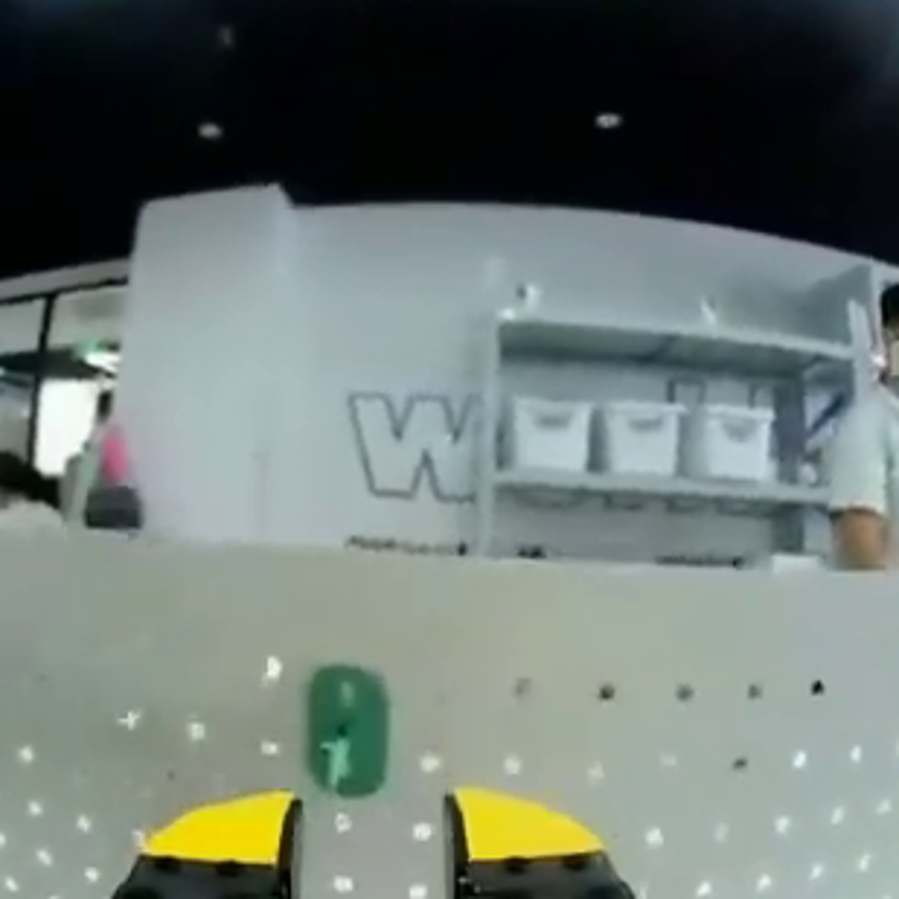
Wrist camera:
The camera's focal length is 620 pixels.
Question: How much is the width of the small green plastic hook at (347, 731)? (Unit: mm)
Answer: Something like 26 millimetres.

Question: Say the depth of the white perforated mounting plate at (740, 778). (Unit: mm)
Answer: Roughly 164 millimetres from the viewpoint.

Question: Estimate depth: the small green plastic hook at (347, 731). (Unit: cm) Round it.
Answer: The small green plastic hook at (347, 731) sits about 18 centimetres away.

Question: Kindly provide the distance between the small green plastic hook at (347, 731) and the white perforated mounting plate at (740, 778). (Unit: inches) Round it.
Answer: Around 5 inches, point to point.

